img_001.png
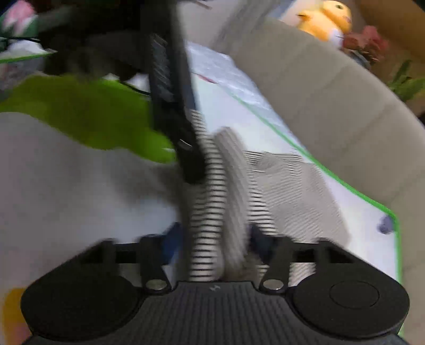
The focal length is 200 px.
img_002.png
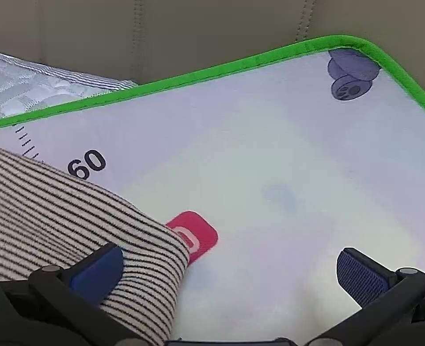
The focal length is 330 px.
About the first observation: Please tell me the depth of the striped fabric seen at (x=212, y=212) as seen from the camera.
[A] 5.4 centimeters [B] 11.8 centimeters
B
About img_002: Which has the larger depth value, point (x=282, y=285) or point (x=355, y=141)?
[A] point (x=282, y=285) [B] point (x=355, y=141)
B
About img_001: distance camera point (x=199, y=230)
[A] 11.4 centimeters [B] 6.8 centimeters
A
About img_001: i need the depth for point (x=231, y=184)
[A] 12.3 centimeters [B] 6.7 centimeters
A
